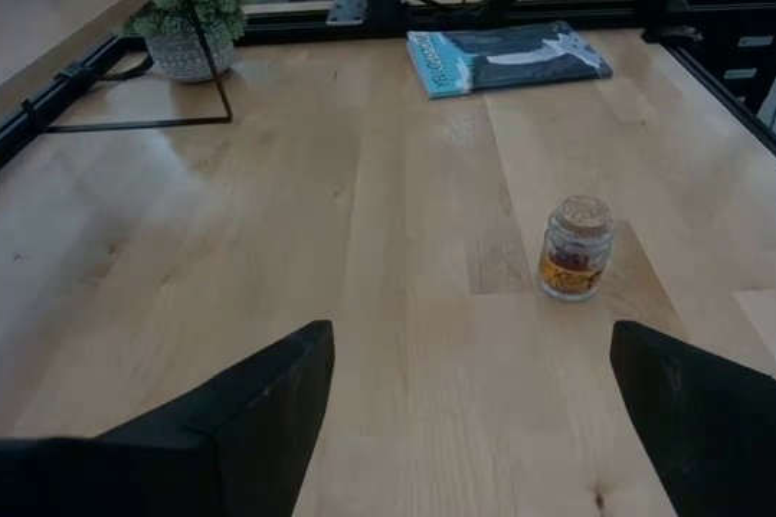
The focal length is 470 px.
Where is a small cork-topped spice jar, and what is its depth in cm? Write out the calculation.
Position in the image: (580, 223)
Opposite edges: (565, 300), (588, 196)
Apparent span = √((588 - 565)² + (300 - 196)²) = 107 px
Real span ≈ 6.6 cm
Distance from the camera = focal length · real span / apparent span = 470 · 6.6 / 107 = 29.0 cm
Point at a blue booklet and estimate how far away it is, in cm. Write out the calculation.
Position in the image: (465, 61)
Opposite edges: (415, 65), (596, 52)
Apparent span = √((596 - 415)² + (65 - 52)²) = 181 px
Real span ≈ 21.7 cm
Distance from the camera = focal length · real span / apparent span = 470 · 21.7 / 181 = 56.3 cm
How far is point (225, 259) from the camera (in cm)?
33.3
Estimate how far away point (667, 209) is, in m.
0.360
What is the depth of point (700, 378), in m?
0.077
